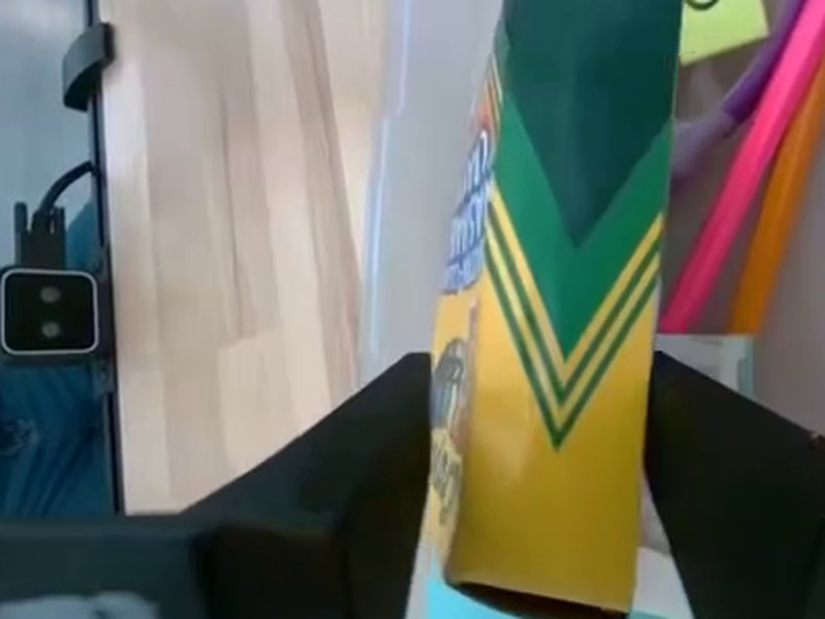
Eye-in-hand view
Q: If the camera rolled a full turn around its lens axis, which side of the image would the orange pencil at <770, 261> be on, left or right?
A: right
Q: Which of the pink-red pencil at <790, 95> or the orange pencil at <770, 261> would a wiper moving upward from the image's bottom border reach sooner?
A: the orange pencil
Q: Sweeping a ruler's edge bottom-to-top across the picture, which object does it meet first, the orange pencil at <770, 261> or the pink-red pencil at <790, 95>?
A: the orange pencil
